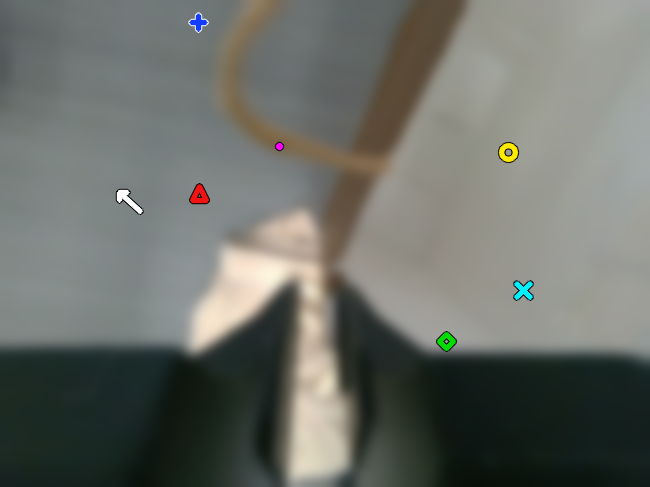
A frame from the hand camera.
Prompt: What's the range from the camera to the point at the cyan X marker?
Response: 0.425 metres

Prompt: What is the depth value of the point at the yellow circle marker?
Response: 0.397 metres

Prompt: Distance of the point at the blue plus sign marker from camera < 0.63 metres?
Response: yes

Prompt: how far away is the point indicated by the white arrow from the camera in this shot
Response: 0.385 metres

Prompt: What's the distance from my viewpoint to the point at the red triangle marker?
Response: 0.390 metres

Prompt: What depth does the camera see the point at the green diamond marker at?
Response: 0.429 metres

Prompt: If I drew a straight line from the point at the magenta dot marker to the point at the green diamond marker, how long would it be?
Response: 0.269 metres

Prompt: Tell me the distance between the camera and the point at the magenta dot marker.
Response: 0.384 metres

